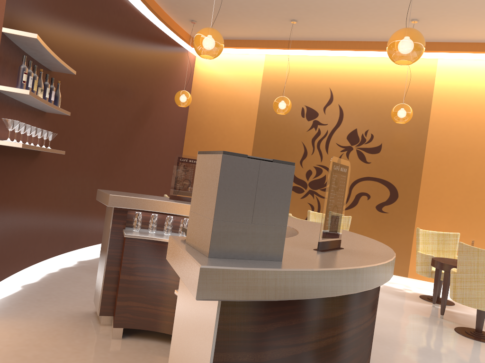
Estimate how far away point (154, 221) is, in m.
3.58
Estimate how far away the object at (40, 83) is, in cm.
393.1
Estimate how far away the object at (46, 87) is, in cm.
409.0
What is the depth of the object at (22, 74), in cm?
342.8
